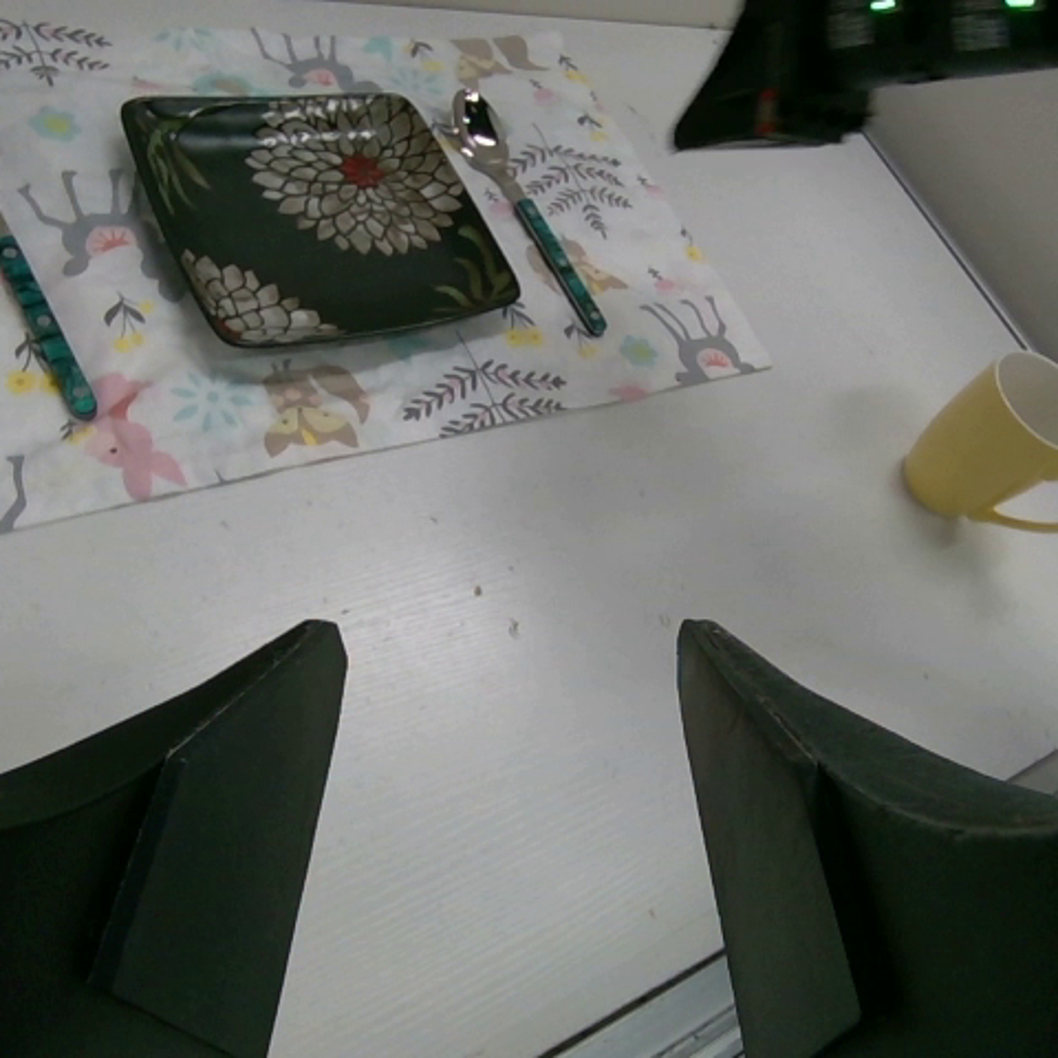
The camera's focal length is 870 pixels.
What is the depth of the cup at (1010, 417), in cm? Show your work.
Real size ≈ 11.2 cm
Edges: (993, 520), (1021, 352)
Apparent size = √((1021 − 993)² + (520 − 352)²) = 170 px
Distance = focal length × real size / apparent size = 870 × 11.2 / 170 = 57.3 cm
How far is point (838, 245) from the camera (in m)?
0.723
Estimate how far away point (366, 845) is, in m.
0.377
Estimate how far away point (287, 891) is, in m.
0.116
